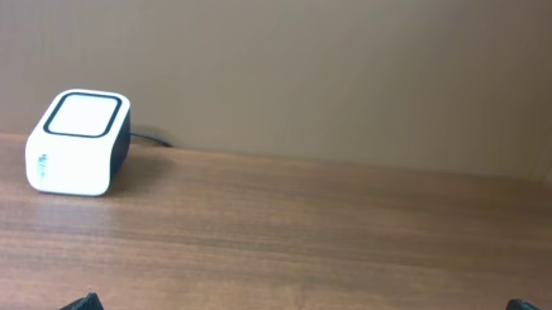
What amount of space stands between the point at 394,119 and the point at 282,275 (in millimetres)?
343

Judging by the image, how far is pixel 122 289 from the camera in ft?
1.165

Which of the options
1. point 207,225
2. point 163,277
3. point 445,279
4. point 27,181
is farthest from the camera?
point 27,181

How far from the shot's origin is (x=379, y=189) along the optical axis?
584 millimetres

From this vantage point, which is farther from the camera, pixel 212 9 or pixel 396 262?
pixel 212 9

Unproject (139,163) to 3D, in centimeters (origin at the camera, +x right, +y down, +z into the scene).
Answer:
(-18.4, 1.3, 57.3)

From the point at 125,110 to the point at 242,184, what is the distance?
172 mm

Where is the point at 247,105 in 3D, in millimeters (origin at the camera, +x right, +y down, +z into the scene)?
(-41, -73, 616)

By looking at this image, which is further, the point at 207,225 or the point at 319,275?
the point at 207,225

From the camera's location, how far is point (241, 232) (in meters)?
0.451

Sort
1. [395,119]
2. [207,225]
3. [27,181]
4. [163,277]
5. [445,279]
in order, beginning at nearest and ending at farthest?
[163,277] < [445,279] < [207,225] < [27,181] < [395,119]

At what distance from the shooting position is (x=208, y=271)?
38.6 centimetres

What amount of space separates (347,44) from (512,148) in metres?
0.332

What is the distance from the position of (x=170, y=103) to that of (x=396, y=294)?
1.345ft

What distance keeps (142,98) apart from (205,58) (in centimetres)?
11.0

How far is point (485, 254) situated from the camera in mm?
459

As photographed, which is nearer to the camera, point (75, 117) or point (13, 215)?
point (13, 215)

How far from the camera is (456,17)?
1.873ft

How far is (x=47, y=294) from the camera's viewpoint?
0.342m

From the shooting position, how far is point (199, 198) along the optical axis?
50.8 centimetres

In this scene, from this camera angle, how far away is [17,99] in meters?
0.602

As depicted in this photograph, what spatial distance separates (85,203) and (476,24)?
0.566 metres

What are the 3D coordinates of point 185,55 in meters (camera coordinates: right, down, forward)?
(-0.124, -0.138, 0.584)
